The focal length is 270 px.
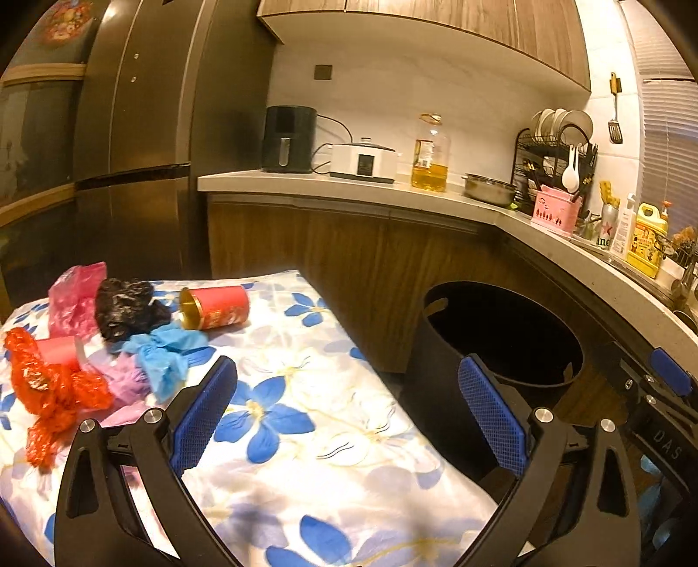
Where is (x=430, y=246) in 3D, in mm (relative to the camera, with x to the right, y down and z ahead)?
(261, -123, 816)

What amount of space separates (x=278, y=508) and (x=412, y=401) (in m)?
0.20

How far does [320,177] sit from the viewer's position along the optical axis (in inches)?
33.77

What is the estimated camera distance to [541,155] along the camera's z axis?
3.077 feet

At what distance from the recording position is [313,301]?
1.485 ft

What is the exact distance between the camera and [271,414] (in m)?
0.22

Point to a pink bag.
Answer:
(74, 301)

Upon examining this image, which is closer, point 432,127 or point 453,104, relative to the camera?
point 432,127

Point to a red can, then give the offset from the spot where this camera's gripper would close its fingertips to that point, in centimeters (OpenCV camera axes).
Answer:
[216,308], offset (-15.6, -0.8, 16.5)

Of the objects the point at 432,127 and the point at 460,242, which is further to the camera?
the point at 432,127

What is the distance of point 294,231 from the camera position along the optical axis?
830 millimetres

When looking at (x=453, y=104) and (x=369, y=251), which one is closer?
(x=369, y=251)

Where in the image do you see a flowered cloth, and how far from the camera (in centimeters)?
(306, 419), 22.4 centimeters

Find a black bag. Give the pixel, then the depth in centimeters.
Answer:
(127, 308), 24.2 centimeters

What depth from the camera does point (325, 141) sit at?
1181 mm

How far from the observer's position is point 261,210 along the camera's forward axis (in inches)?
31.78

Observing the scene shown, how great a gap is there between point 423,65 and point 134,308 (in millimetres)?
1487

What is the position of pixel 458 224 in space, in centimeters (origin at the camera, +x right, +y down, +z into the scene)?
(34.8, -19.1, 77.8)

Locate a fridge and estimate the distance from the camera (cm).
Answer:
(144, 144), 58.7 cm

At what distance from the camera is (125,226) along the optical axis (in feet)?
2.33

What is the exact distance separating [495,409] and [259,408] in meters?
0.21

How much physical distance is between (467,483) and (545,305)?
1.584ft
